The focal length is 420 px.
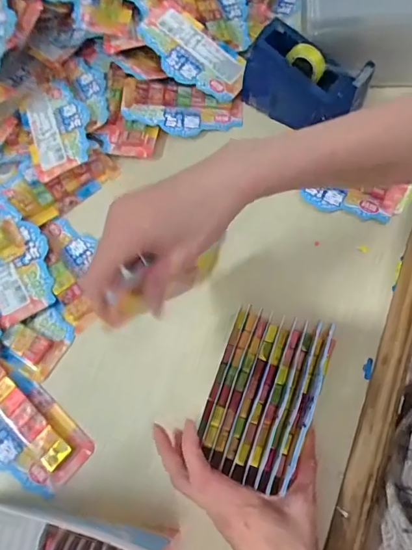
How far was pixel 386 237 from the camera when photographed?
44.6 centimetres

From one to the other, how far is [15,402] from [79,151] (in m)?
0.274

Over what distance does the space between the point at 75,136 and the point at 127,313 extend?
27.0cm

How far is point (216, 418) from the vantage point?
35.5 centimetres

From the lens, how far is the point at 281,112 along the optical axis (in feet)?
1.653

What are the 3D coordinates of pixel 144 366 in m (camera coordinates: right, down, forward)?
(-0.063, 0.093, 0.432)

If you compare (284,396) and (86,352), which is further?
(86,352)

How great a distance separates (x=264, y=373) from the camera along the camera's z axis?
36.5 cm

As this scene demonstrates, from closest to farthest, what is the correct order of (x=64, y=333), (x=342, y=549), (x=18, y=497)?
(x=342, y=549), (x=18, y=497), (x=64, y=333)

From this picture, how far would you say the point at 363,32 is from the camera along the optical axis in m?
0.453

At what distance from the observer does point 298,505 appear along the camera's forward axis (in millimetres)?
319

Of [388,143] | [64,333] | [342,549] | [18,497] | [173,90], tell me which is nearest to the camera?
[388,143]

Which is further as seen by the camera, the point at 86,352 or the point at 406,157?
the point at 86,352

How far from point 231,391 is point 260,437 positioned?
44 mm

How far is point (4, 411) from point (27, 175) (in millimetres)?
263

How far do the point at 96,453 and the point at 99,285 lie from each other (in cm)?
18.0

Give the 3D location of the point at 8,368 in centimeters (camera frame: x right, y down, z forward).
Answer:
(-19.5, 9.3, 41.7)

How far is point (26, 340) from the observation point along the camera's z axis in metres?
0.426

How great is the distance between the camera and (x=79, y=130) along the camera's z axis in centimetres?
49.5

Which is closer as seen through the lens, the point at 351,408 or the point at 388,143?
the point at 388,143

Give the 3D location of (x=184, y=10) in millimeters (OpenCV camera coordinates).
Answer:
(-27, -331, 529)

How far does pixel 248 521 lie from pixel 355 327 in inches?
8.05

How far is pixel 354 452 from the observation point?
1.199ft
